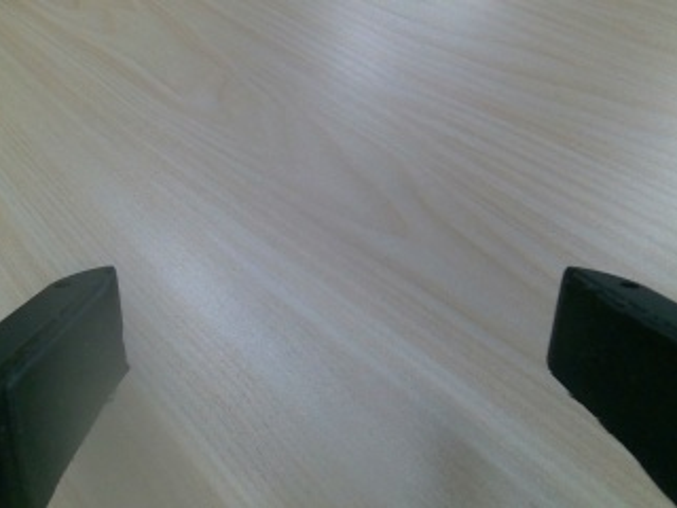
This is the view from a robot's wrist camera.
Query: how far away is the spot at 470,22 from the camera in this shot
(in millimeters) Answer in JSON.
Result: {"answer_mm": 252}
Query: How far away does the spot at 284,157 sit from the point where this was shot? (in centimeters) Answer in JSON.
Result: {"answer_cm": 19.2}
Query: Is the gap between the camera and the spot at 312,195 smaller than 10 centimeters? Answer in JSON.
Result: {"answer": false}
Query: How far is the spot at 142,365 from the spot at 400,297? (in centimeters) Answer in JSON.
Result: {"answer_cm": 8.8}
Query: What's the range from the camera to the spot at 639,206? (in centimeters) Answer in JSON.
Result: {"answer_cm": 18.6}
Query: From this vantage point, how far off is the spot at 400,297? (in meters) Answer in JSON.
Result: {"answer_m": 0.159}
